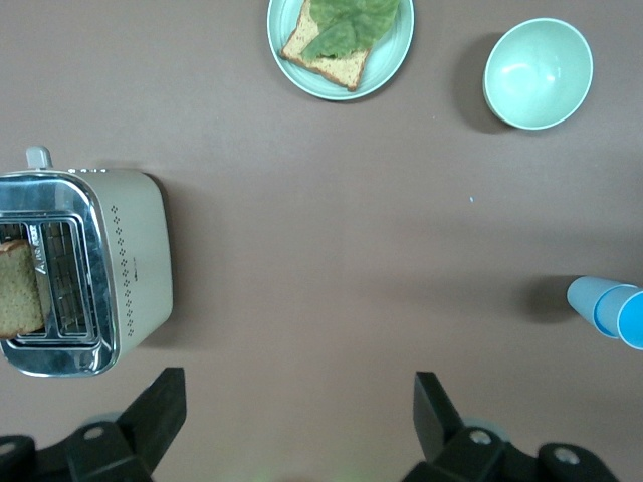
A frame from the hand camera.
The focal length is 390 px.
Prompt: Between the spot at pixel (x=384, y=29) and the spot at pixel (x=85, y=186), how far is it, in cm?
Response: ~42.5 cm.

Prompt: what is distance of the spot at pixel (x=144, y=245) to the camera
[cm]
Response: ~52.6 cm.

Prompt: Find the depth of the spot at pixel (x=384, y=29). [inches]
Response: ~20.6 in.

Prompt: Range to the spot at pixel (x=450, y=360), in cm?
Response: ~62.9 cm.

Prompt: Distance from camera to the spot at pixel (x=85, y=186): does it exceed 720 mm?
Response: Nope.

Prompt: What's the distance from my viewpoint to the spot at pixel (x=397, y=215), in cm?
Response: ~59.2 cm.

